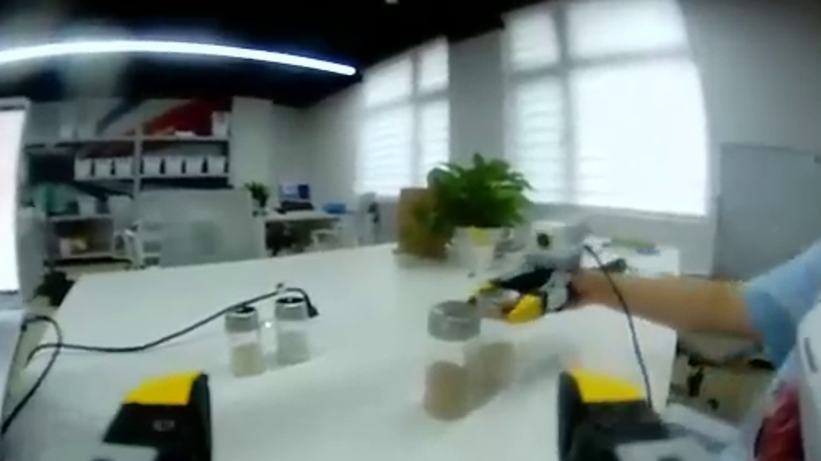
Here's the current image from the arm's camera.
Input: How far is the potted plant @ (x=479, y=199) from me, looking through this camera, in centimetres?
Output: 104.4 cm
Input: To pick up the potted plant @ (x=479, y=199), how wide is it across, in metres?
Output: 0.317 m
